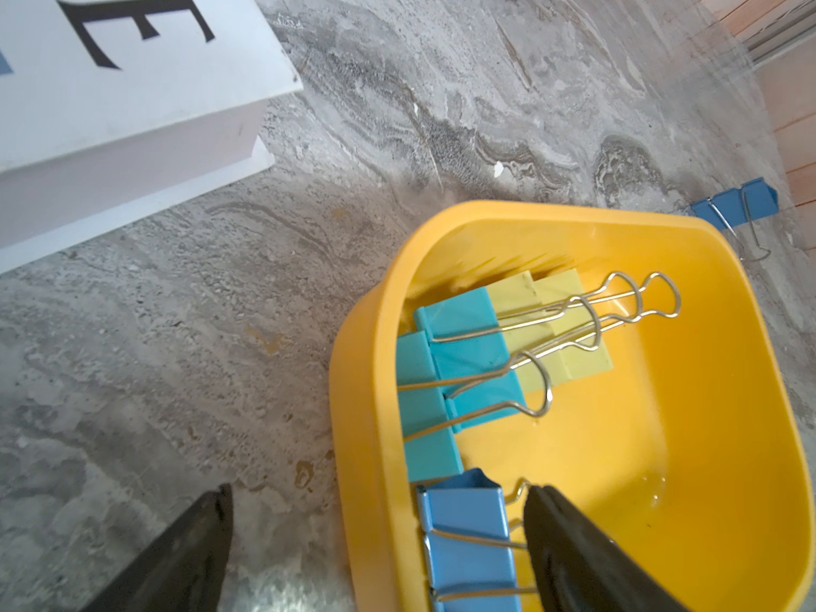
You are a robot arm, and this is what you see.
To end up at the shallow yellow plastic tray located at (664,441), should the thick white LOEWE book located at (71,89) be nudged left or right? right
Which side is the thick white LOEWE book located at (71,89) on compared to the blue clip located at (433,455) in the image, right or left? left
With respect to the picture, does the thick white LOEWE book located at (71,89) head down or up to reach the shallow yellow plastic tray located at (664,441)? down
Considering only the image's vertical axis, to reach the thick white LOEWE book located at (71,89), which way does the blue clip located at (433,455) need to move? up
